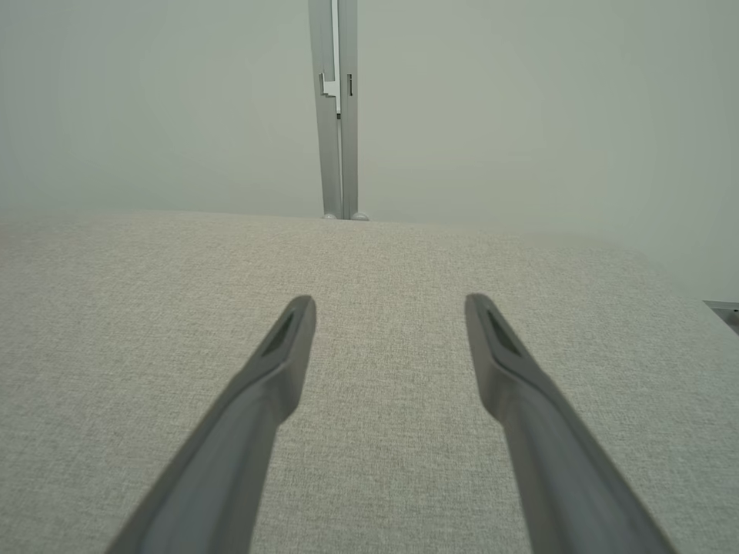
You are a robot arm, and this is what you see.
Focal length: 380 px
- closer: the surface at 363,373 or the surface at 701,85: the surface at 363,373
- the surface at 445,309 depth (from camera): 12.7 inches
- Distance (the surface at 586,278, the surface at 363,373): 10.2 inches
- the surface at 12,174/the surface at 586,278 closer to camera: the surface at 586,278
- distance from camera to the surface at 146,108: 26.5 inches
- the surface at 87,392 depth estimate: 9.8 inches
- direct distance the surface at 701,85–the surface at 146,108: 37.4 inches
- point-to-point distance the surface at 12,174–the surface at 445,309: 36.0 inches
